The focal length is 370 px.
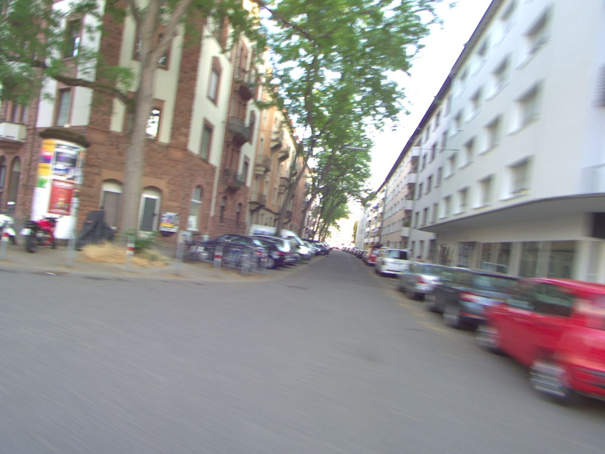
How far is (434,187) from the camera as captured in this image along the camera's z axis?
102 feet

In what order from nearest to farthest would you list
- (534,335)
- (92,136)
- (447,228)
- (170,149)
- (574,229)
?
(534,335) < (574,229) < (92,136) < (170,149) < (447,228)

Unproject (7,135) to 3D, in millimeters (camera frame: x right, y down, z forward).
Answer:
(-17090, -5089, 20864)

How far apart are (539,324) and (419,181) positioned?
113ft

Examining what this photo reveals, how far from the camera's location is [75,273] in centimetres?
933

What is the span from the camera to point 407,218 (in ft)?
144

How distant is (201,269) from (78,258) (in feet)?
13.5

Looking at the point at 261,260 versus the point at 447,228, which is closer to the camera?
the point at 261,260

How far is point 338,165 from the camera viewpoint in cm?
4483

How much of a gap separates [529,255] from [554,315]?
1044cm

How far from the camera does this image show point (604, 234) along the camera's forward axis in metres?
10.4

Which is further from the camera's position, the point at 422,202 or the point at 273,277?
the point at 422,202

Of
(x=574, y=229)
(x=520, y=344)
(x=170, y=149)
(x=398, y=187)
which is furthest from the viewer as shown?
(x=398, y=187)

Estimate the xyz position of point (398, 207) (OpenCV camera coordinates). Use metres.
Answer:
(13.52, -2.55, 53.75)

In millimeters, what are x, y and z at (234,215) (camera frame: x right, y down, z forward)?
(-5811, -896, 31284)

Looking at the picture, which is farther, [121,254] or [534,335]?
[121,254]

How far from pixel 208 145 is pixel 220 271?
12328mm

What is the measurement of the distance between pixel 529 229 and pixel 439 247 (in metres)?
13.0

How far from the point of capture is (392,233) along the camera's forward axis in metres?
54.3

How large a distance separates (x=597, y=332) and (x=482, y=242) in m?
15.0

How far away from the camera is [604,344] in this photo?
14.6 feet

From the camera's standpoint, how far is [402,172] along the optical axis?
172ft

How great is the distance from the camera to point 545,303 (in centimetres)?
574
